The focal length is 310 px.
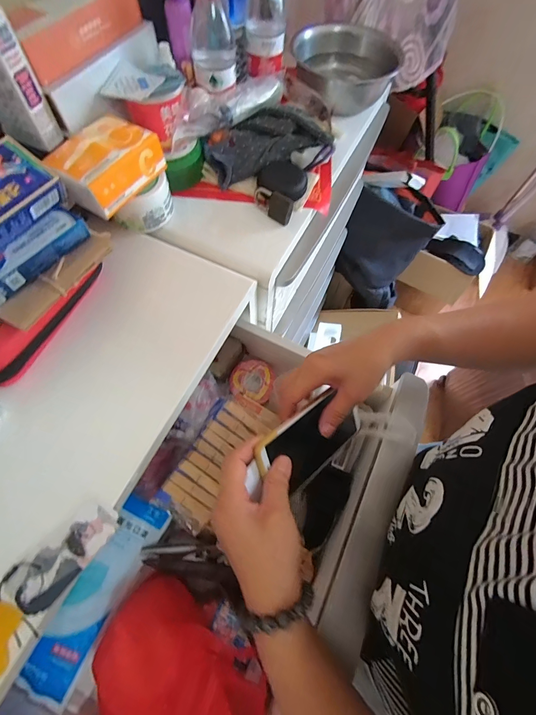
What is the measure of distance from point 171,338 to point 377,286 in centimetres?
89.7

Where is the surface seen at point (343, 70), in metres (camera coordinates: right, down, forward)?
(0.148, -0.561, 0.617)

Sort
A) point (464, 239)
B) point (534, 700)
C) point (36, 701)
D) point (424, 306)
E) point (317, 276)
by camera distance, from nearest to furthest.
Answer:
point (534, 700), point (36, 701), point (317, 276), point (464, 239), point (424, 306)

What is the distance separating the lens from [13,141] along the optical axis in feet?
1.061

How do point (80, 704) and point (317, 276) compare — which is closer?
point (80, 704)

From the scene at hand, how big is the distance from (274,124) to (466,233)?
3.877ft

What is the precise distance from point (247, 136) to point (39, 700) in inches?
30.35

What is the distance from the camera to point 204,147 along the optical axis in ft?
1.649

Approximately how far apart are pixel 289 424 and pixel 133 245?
358mm

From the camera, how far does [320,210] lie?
515 millimetres

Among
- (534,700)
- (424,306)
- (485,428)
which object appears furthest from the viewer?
(424,306)

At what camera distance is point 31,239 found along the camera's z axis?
0.344 metres

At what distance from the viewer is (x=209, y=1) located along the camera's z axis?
401mm

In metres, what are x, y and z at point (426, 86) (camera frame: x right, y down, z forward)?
(0.514, -0.879, 1.022)

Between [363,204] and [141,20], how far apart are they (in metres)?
0.706

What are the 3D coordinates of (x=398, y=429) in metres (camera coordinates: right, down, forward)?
(0.154, 0.085, 0.371)

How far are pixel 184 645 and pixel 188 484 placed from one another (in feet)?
0.505

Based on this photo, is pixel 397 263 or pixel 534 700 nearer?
pixel 534 700

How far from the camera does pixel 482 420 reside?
0.878 feet

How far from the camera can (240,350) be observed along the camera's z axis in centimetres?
52.5

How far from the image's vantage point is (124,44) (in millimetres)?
414

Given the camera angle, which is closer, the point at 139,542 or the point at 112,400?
the point at 139,542

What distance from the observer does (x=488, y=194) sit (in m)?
1.643
